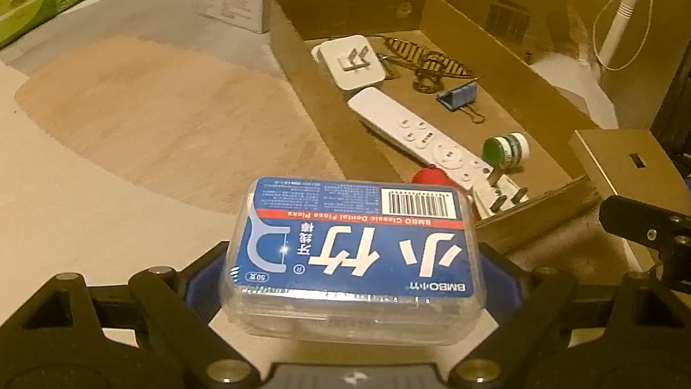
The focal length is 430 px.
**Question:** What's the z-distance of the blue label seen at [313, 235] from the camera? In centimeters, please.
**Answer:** 12.8 centimeters

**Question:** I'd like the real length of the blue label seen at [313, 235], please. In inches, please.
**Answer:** 2.7 inches

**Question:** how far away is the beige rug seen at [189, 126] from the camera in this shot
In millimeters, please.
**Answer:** 364 millimeters

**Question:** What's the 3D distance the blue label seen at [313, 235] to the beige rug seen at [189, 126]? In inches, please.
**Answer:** 10.9 inches

